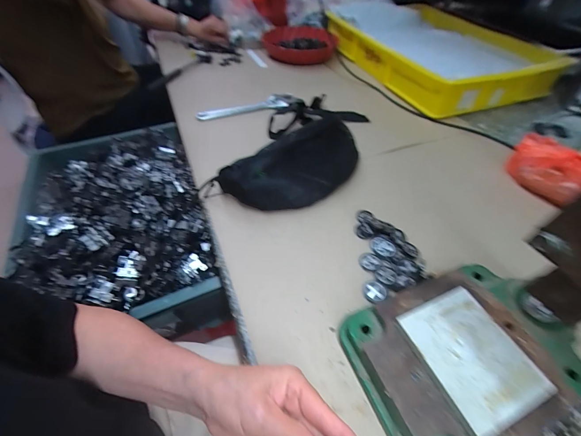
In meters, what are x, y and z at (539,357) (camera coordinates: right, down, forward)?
(0.246, 0.138, 0.271)

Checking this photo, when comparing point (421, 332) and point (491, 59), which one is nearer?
point (421, 332)

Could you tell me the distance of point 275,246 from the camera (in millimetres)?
409

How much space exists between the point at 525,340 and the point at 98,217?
1.985 ft

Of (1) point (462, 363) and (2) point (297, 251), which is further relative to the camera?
(2) point (297, 251)

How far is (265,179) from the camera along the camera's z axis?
1.408ft

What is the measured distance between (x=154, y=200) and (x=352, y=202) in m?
0.324

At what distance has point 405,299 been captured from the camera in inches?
12.25

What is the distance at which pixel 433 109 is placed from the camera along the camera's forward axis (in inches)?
26.95

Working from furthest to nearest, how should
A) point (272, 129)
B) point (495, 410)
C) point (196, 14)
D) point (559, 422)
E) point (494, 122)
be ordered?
point (196, 14)
point (494, 122)
point (272, 129)
point (559, 422)
point (495, 410)

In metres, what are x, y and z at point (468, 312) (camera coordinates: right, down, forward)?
(0.188, 0.100, 0.290)

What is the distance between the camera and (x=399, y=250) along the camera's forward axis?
0.395m

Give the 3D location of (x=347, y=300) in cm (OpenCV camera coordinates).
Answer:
(7.3, 10.5, 34.9)

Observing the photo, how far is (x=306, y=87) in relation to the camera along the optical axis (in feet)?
2.890

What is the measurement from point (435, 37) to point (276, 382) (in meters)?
1.206

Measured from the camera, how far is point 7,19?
597mm

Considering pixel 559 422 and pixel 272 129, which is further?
pixel 272 129

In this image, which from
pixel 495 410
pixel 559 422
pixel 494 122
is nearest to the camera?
pixel 495 410

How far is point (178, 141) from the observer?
69.2 cm

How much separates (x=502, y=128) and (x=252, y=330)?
70.5cm

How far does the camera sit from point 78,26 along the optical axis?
634 mm

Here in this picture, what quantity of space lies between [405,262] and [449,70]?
3.582 feet

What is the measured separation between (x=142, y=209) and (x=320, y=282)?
0.965 feet
